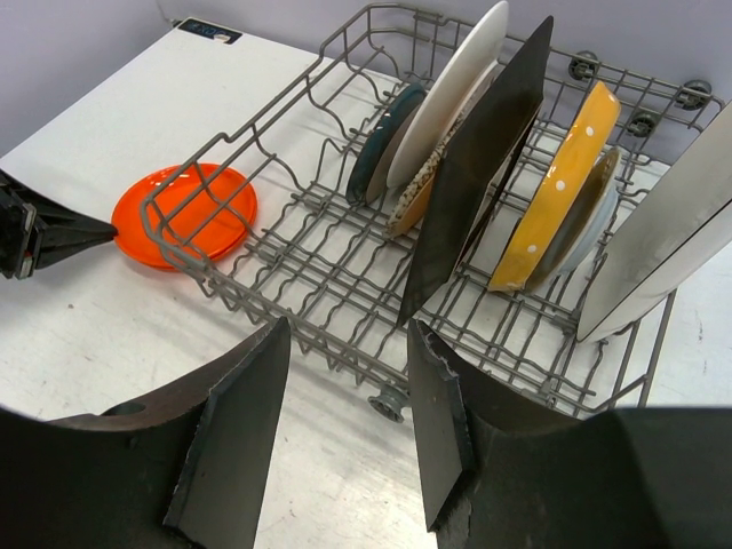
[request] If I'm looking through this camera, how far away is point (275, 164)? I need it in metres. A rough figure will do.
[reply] 0.56 m
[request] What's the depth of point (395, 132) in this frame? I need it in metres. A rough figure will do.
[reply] 0.41 m
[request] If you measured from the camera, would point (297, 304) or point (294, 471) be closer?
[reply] point (294, 471)
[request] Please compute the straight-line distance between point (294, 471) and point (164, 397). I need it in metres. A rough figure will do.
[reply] 0.32 m
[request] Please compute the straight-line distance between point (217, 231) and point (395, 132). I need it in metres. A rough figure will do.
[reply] 0.22 m
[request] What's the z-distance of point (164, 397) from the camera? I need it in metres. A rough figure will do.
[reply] 0.08 m
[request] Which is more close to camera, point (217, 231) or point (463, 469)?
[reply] point (463, 469)
